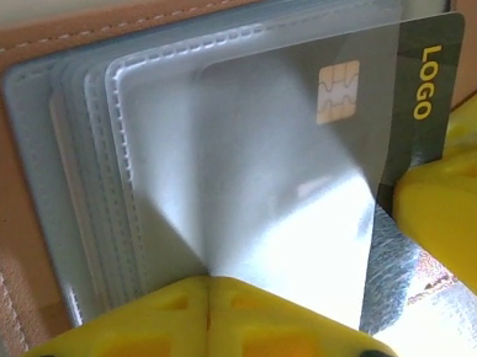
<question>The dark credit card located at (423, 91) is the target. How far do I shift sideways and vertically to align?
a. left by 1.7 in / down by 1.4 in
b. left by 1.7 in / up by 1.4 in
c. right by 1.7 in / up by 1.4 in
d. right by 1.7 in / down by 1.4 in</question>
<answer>c</answer>
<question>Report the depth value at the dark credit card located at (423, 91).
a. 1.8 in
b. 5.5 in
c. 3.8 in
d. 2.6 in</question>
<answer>c</answer>
